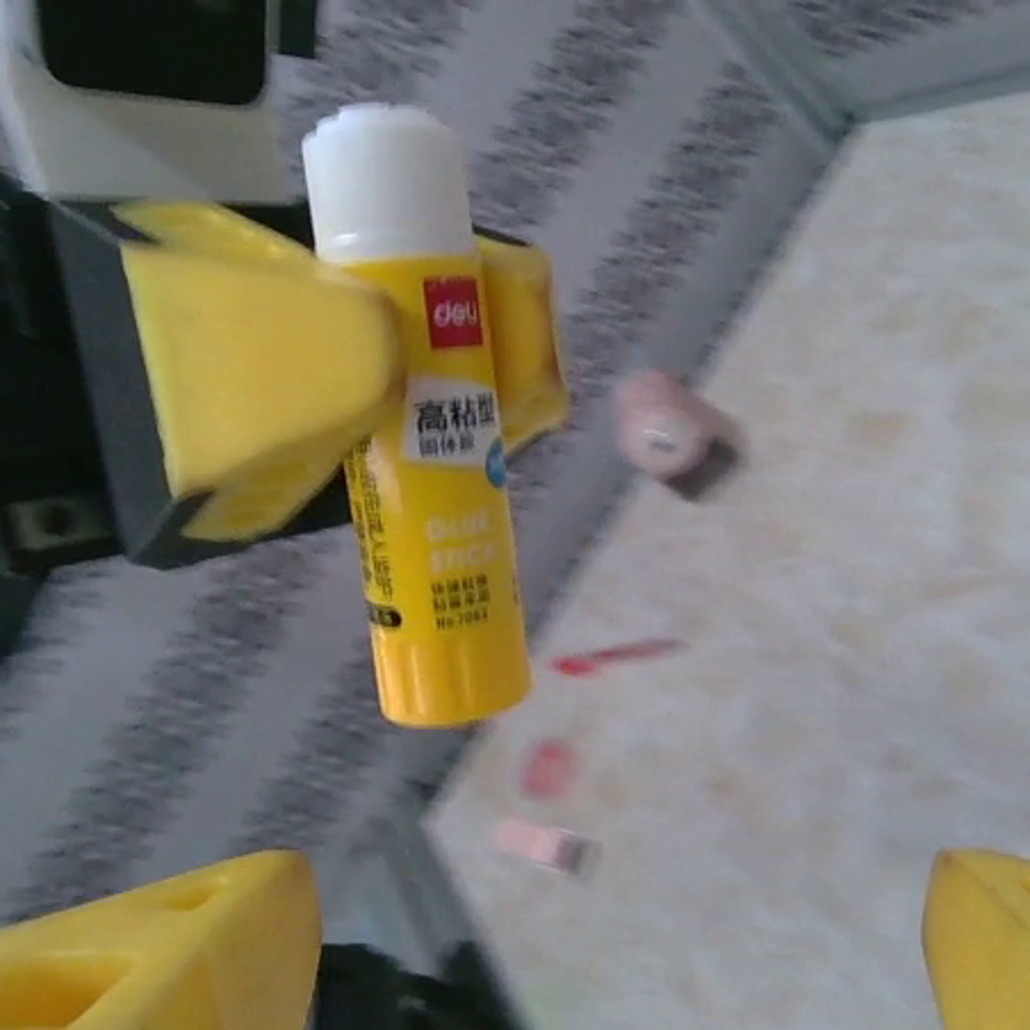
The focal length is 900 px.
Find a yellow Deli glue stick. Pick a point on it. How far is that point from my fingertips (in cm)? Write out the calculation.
Where the fingertips would meet: pixel (621, 895), depth ≈ 9.3 cm
Yellow Deli glue stick: pixel (383, 165), depth ≈ 12.3 cm
Forward = object depth − fingertip depth = 12.3 − 9.3 = 3.0 cm
Right of the fingertips ≈ -3.3 cm
Down from the fingertips ≈ -8.9 cm
Straight-line distance = √(forward² + right² + down²) = √(3.0² + (-3.3)² + (-8.9)²) = 10.0 cm
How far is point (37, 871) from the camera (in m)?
0.701
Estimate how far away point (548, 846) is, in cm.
57.6
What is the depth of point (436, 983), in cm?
57.6
